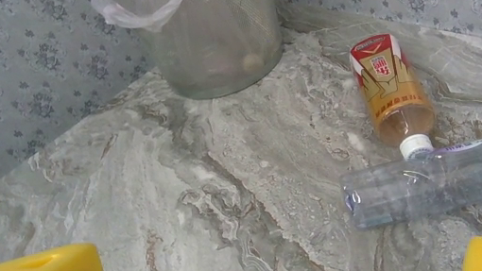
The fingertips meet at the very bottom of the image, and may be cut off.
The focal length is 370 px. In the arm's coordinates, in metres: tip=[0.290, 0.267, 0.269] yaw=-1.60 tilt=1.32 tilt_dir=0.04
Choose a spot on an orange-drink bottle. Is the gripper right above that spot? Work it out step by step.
Orange-drink bottle: at (391, 85)
Spot straight below the gripper: below the image
Error right in the image ≈ 0.085 m
Error up in the image ≈ 0.285 m
Image right, in the arm's axes = (cos(yaw), sin(yaw)) = (cos(-1.60), sin(-1.60)) = (-0.029, -1.000)
Image up, in the arm's axes = (-sin(yaw), cos(yaw)) = (1.000, -0.029)
Move = error right * image right + error up * image up = 0.085 * (-0.029, -1.000) + 0.285 * (1.000, -0.029) = (0.283, -0.093) m
Target = tip + move = (0.290, 0.267) + (0.283, -0.093) = (0.573, 0.174) m
Distance to move = sqrt(0.283^2 + (-0.093)^2) = 0.298 m
Lined up (within 0.02 m)? 0.298 >= 0.02, so no
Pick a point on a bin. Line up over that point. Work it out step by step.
Bin: at (212, 33)
Spot straight below the gripper: below the image
Error right in the image ≈ -0.122 m
Error up in the image ≈ 0.404 m
Image right, in the arm's axes = (cos(yaw), sin(yaw)) = (cos(-1.60), sin(-1.60)) = (-0.029, -1.000)
Image up, in the arm's axes = (-sin(yaw), cos(yaw)) = (1.000, -0.029)
Move = error right * image right + error up * image up = -0.122 * (-0.029, -1.000) + 0.404 * (1.000, -0.029) = (0.408, 0.110) m
Target = tip + move = (0.290, 0.267) + (0.408, 0.110) = (0.698, 0.377) m
Distance to move = sqrt(0.408^2 + 0.110^2) = 0.423 m
Lined up to begin with (within 0.02 m)? 0.423 >= 0.02, so no
